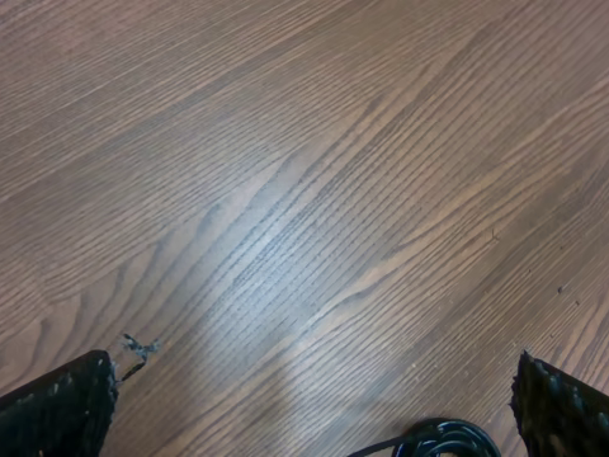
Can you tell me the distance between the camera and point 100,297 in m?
0.31

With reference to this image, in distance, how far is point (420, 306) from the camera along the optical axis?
0.35 m

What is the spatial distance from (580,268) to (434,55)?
10.05 inches

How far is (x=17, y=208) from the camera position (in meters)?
0.31

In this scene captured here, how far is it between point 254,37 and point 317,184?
151mm

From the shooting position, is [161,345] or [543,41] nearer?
[161,345]

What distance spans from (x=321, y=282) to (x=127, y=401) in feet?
0.54

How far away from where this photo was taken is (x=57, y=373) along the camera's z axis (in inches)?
3.12

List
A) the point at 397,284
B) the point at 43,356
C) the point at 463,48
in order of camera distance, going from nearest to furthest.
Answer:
the point at 43,356
the point at 397,284
the point at 463,48

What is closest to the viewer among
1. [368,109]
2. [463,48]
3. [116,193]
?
[116,193]

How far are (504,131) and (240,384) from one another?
343 mm

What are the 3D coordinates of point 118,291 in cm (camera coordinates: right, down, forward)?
(-13.7, 4.7, 31.0)

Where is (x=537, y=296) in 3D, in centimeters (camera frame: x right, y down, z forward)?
(21.6, 6.3, 37.2)

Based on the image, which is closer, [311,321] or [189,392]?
[189,392]

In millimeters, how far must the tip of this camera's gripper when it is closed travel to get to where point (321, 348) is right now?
240

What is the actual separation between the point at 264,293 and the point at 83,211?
152 mm

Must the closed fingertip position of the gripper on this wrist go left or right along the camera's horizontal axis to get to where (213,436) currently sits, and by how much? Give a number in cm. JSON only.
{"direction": "left", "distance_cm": 6.8}

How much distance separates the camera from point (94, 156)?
33.0 cm

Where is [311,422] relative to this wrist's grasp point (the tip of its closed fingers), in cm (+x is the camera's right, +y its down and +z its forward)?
(0.3, 11.3, 21.7)

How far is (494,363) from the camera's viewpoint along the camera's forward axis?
1.147 feet

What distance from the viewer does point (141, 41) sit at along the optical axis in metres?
0.36

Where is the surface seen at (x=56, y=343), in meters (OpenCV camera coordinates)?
(-0.174, 0.081, 0.295)

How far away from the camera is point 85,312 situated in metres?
0.30

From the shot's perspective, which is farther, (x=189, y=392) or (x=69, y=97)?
(x=69, y=97)

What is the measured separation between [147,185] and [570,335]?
1.295ft

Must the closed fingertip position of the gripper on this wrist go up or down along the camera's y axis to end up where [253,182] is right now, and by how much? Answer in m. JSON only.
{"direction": "up", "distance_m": 0.073}

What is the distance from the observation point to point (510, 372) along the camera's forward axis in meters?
0.35
